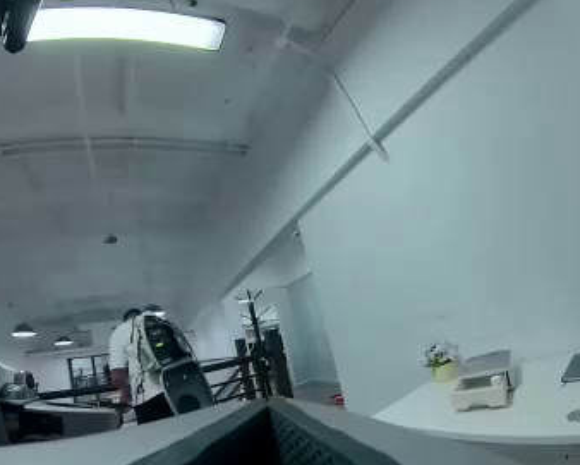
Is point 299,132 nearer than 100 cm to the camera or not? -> No
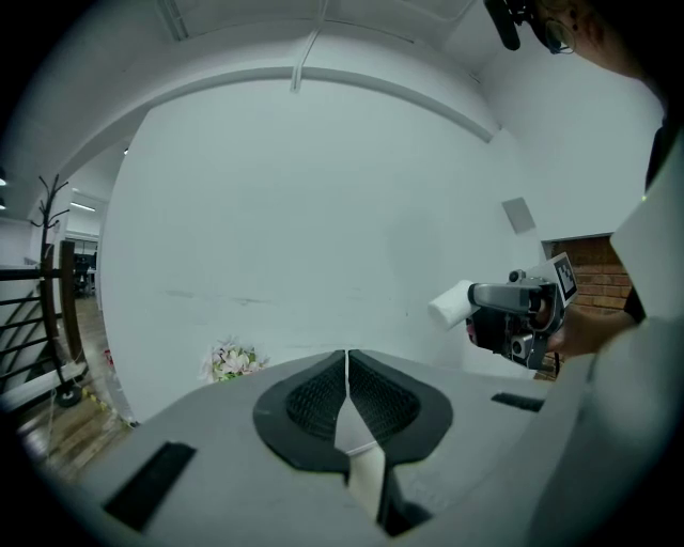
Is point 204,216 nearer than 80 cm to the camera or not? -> Yes
